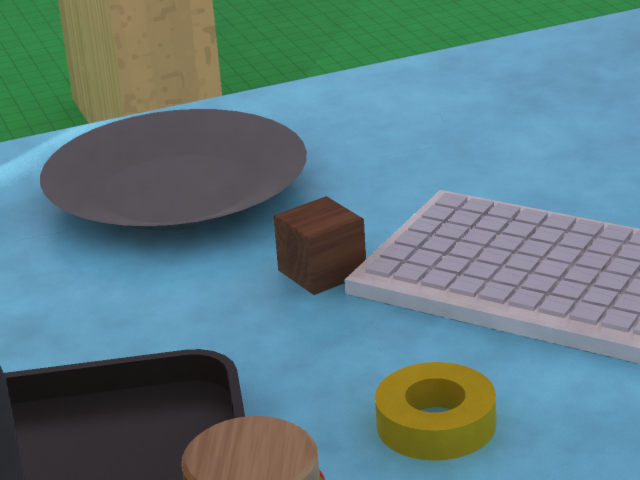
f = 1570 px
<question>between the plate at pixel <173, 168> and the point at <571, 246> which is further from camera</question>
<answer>the plate at pixel <173, 168></answer>
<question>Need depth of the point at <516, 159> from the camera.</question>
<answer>43.9 inches</answer>
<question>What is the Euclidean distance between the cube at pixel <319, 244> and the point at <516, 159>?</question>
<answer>8.8 inches</answer>
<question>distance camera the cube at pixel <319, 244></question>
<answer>37.4 inches</answer>
